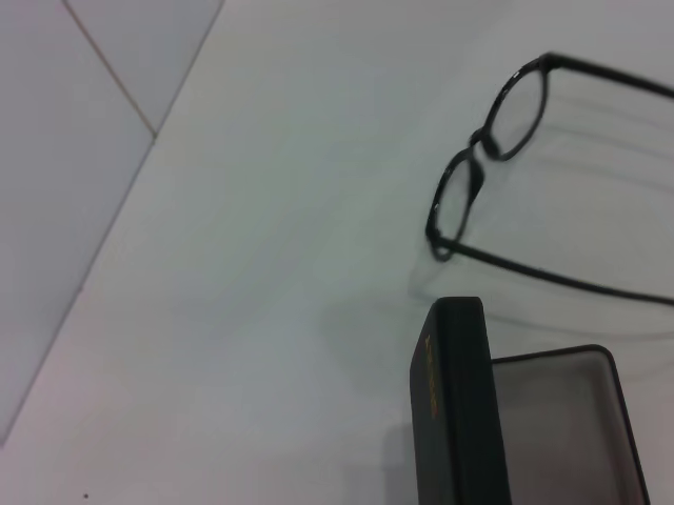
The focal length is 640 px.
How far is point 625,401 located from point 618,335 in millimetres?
34

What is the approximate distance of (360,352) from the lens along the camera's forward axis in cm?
34.3

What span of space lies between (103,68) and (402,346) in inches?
11.02

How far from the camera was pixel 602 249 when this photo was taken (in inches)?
13.35

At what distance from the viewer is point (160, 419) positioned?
1.158 feet

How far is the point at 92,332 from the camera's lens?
1.317 feet

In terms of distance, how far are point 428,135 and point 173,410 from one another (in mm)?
235

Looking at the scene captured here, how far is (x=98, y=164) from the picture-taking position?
1.438 ft

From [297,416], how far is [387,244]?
11.4cm

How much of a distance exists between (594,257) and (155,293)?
0.850ft

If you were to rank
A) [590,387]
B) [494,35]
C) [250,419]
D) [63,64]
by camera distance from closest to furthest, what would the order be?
1. [590,387]
2. [250,419]
3. [63,64]
4. [494,35]

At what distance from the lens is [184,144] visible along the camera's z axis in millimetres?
486

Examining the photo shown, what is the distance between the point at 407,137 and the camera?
0.429 m

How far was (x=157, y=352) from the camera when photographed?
380mm

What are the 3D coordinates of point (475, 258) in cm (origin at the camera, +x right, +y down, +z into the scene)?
(8.1, 0.1, 35.8)

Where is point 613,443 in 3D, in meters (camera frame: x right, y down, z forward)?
(0.121, 0.080, 0.276)

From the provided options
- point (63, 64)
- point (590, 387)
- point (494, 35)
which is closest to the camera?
point (590, 387)

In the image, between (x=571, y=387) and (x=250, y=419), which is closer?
(x=571, y=387)

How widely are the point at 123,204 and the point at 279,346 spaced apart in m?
0.181

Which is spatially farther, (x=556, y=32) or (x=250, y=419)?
(x=556, y=32)

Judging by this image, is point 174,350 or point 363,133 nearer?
point 174,350

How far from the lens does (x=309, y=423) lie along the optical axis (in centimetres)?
32.7

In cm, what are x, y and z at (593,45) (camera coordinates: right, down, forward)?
(17.5, -14.0, 43.0)
